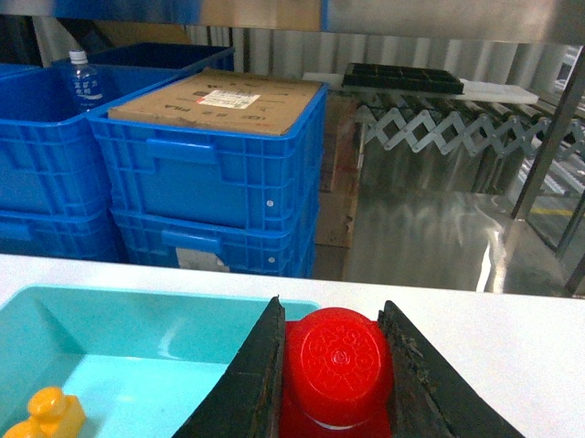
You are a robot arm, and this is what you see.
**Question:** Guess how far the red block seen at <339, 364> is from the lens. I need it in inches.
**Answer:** around 3.2 in

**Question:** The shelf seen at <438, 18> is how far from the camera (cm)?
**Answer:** around 67.5 cm

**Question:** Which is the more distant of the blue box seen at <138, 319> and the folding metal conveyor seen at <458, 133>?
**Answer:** the folding metal conveyor

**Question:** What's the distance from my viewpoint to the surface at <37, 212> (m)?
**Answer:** around 0.607 m

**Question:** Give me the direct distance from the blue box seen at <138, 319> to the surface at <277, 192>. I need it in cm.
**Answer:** around 25.7 cm

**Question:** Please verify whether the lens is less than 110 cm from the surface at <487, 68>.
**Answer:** no

